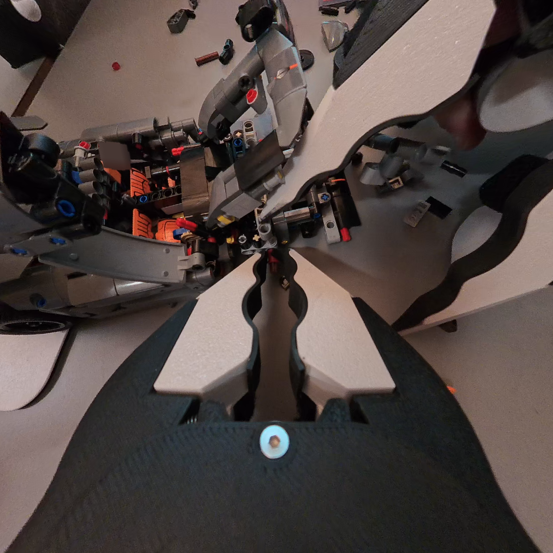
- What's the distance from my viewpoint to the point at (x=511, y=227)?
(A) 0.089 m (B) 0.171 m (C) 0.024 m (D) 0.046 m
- (A)
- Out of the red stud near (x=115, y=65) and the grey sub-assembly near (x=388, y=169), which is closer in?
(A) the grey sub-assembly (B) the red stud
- (A)
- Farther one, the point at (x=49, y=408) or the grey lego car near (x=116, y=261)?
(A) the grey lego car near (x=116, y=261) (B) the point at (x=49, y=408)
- (B)
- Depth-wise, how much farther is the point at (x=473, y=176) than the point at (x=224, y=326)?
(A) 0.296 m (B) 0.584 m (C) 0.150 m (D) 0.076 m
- (D)
